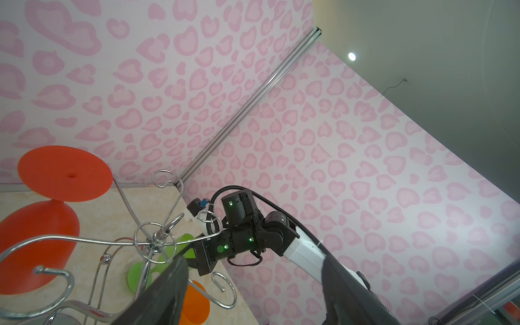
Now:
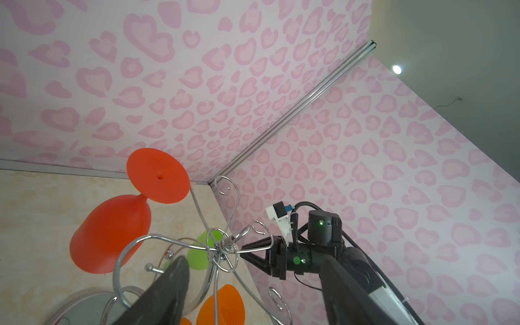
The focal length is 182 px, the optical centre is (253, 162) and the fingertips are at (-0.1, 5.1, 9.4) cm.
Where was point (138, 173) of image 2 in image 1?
[36, 173]
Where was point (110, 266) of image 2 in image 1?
[34, 281]
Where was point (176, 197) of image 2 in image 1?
[93, 194]
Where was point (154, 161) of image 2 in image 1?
[62, 159]
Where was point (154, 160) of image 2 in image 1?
[63, 158]
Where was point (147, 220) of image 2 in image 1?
[71, 227]
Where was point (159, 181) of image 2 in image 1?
[69, 179]
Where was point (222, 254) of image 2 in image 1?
[156, 247]
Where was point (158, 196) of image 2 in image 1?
[69, 196]
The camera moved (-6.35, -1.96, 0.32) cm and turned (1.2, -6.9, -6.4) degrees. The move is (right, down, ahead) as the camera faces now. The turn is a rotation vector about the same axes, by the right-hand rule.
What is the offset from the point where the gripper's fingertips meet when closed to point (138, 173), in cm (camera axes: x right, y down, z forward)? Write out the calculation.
In image 1: (36, 173)
Lens distortion: small
Corrected for the turn = (36, 173) rotated by (-1.2, 6.9, 6.4) degrees = (82, 155)
Parallax in x = 82 - 138 = -56 px
Pixels from centre = 82 - 253 = -171 px
Depth = (focal length × move right - pixels from centre × move ahead) / parallax = (182 × (-6.35) - (-171) × 0.32) / (-56) = (-1155.7 - (-54.72)) / (-56) = -1100.98 / (-56) = 19.7 cm
Right of the camera = (x - centre x) × depth / focal length = (138 - 253) × 19.7 / 182 = -12.4 cm
Down from the camera = (y - centre y) × depth / focal length = (173 - 162) × 19.7 / 182 = 1.2 cm
From the fingertips = (right, down, depth) - fingertips = (-12.4, 1.2, 19.7) - (-0.1, 5.1, 9.4) = (-12.3, -3.9, 10.3) cm
Between the fingers? no
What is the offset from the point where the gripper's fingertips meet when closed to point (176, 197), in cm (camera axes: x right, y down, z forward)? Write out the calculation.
In image 1: (93, 194)
Lens distortion: small
Corrected for the turn = (93, 194) rotated by (-1.2, 6.9, 6.4) degrees = (125, 180)
Parallax in x = 125 - 176 = -51 px
Pixels from centre = 125 - 253 = -128 px
Depth = (focal length × move right - pixels from centre × move ahead) / parallax = (182 × (-6.35) - (-128) × 0.32) / (-51) = (-1155.7 - (-40.96)) / (-51) = -1114.74 / (-51) = 21.9 cm
Right of the camera ≈ -9.3 cm
Down from the camera ≈ 3.9 cm
From the fingertips = (right, down, depth) - fingertips = (-9.3, 3.9, 21.9) - (-0.1, 5.1, 9.4) = (-9.2, -1.2, 12.5) cm
Between the fingers? no
